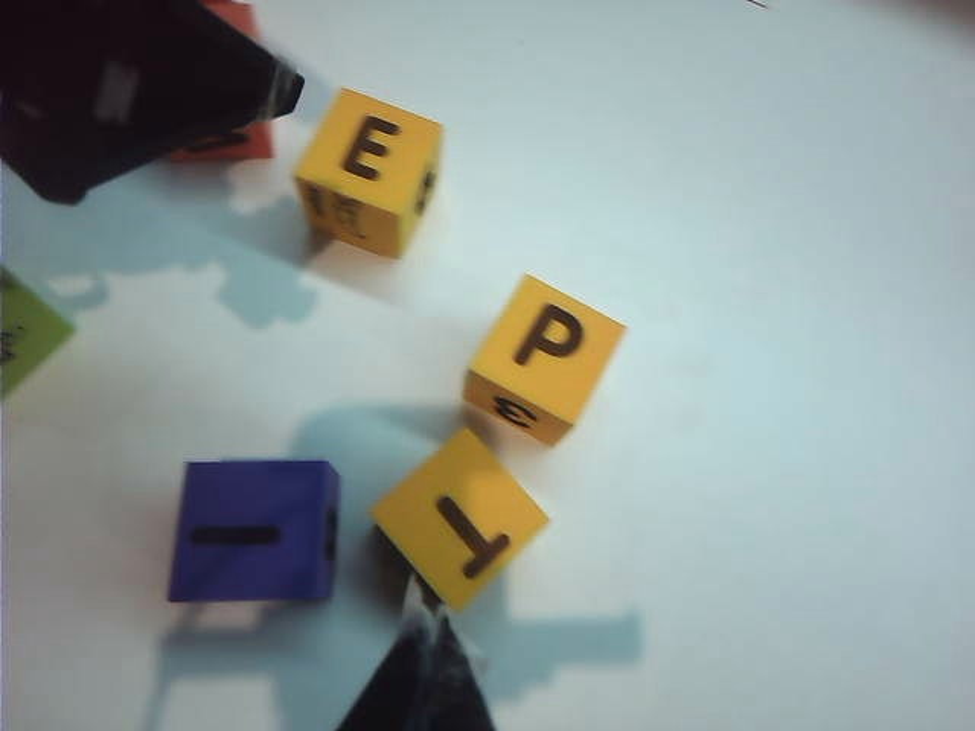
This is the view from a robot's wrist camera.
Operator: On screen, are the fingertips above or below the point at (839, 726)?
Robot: Above.
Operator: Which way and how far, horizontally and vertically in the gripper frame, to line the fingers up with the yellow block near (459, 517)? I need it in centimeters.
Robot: Left by 0.8 cm, then down by 10.5 cm.
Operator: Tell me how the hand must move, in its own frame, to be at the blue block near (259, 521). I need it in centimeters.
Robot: Left by 8.0 cm, then down by 10.1 cm, then forward by 12.3 cm.
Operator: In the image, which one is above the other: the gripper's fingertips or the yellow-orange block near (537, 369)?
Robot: The yellow-orange block near (537, 369).
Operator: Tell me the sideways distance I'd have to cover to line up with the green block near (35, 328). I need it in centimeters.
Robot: Left by 19.6 cm.
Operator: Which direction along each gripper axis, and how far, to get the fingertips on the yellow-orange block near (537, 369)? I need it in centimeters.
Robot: Right by 2.2 cm, then down by 6.9 cm, then forward by 17.9 cm.
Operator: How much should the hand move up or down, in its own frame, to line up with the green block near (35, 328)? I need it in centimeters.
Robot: Down by 6.4 cm.
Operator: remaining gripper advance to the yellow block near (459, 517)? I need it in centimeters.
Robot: Approx. 13.1 cm.
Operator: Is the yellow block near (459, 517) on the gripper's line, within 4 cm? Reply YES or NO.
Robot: NO.
